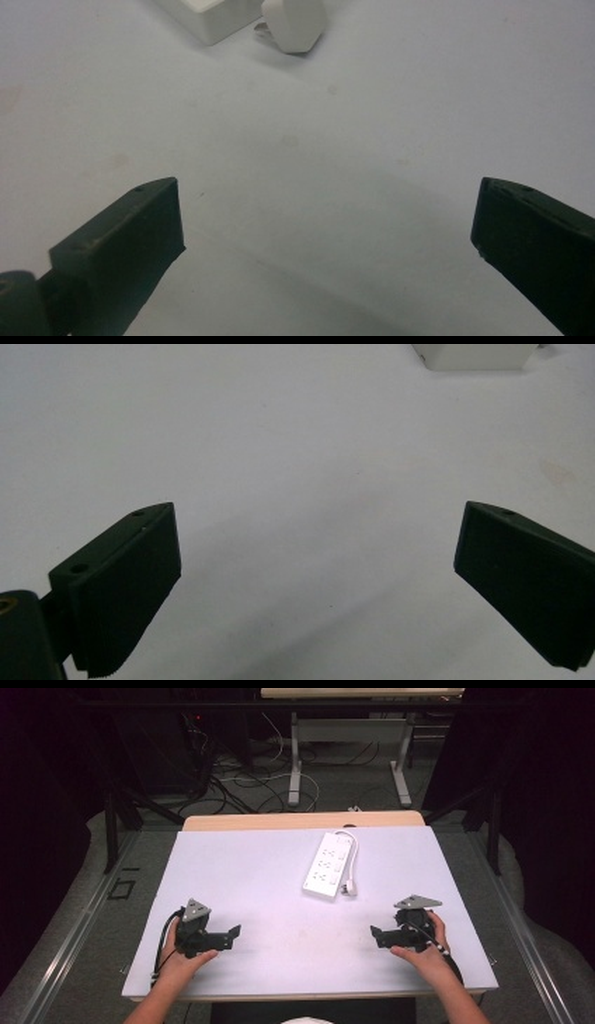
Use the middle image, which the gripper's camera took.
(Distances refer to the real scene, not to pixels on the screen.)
> How much is the distance from the point at [181, 514] to the point at [403, 491]? A rough figure will do. Spell it out.
five inches
> Does the point at [371, 515] appear deeper in the image than the point at [279, 588]? Return a boolean.
true
> I'd like the distance from the camera to the point at [358, 383]. A rough figure will do. Spell it out.
nine inches
> how far between the point at [444, 637] and the point at [358, 383]
A rough figure will do. Spell it out.
seven inches
